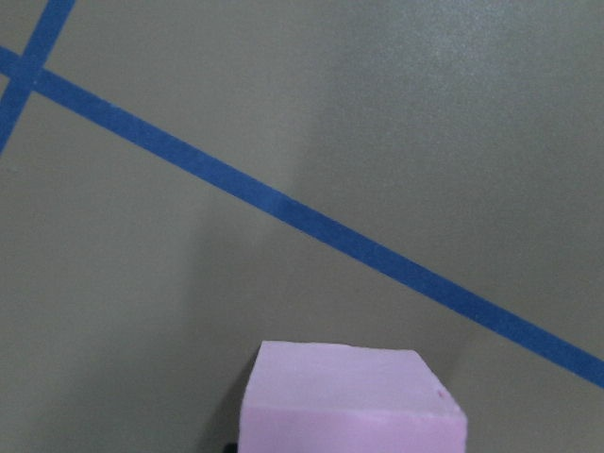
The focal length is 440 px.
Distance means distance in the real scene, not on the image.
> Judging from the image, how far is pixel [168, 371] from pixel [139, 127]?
101 millimetres
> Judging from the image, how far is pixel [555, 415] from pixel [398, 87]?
149 millimetres
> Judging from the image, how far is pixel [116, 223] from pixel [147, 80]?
59 millimetres
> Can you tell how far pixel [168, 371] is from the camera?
181 millimetres
